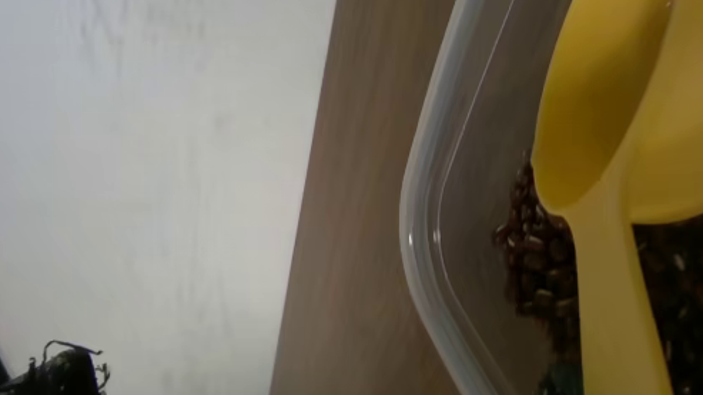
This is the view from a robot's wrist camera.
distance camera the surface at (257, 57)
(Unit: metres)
It's roughly 0.42m from the lens.
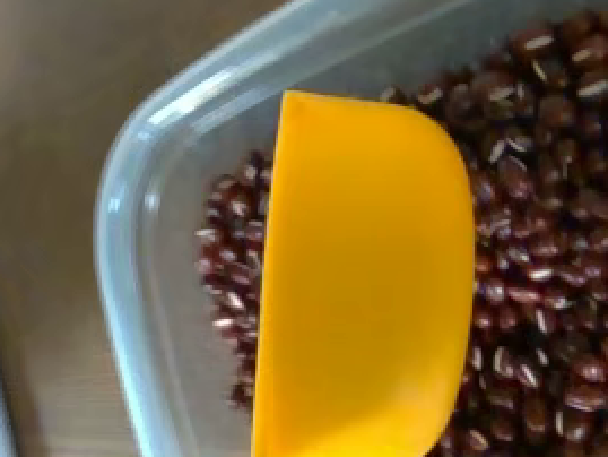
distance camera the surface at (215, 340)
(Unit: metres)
It's roughly 0.18m from the lens.
